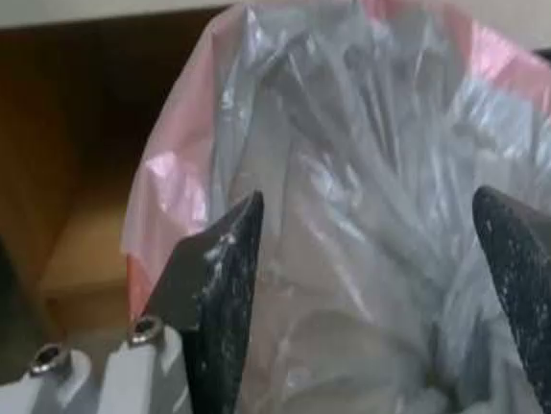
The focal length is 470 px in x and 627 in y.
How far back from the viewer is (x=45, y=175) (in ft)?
1.697

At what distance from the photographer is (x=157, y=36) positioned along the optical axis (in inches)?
26.69

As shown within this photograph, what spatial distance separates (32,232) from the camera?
1.619 ft

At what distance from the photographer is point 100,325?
54.1 centimetres

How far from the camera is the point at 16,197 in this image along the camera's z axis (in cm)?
47.0

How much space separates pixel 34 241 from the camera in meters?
0.496

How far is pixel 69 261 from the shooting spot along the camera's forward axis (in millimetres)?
518

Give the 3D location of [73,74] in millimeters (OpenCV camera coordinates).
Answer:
(-238, -119, 583)

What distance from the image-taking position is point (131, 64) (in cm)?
69.6

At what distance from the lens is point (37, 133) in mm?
506

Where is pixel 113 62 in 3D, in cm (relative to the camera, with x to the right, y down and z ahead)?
(-22.6, -15.3, 68.6)

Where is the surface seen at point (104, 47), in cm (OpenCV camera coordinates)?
(-23.3, -16.5, 66.9)
